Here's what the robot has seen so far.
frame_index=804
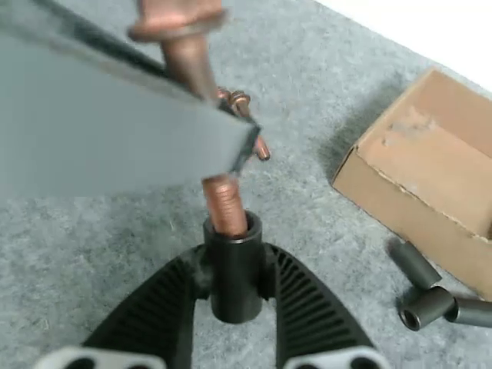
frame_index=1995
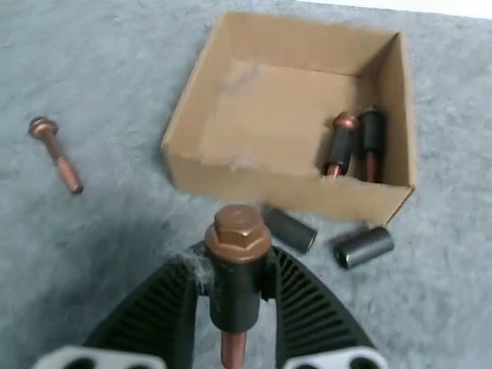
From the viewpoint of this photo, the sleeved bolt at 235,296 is eleven centimetres away.
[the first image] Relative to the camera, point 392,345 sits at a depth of twenty-three centimetres.
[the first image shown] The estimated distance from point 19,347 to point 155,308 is sixteen centimetres.
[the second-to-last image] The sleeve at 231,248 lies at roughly ten centimetres from the camera.
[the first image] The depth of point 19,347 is nineteen centimetres.
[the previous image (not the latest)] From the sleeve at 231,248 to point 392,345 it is eighteen centimetres.
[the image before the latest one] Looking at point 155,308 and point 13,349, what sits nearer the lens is point 155,308.
